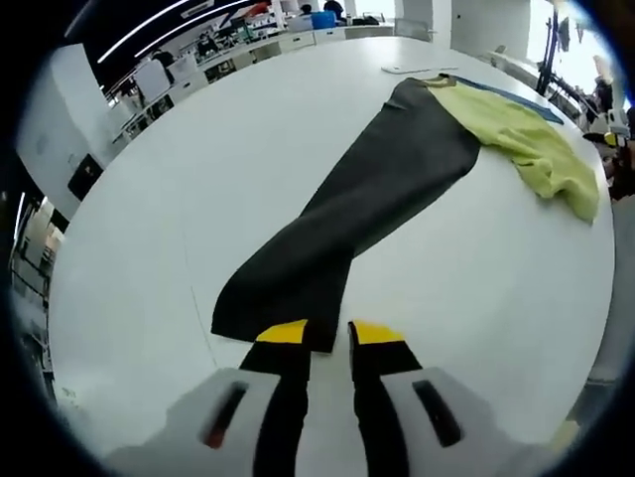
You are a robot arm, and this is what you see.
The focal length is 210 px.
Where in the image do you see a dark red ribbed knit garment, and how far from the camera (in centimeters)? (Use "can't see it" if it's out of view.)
can't see it
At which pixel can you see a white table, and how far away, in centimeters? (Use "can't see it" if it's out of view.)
(149, 199), 23.3 centimetres
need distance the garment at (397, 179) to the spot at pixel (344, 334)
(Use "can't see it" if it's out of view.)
My estimate is 13.3 centimetres.
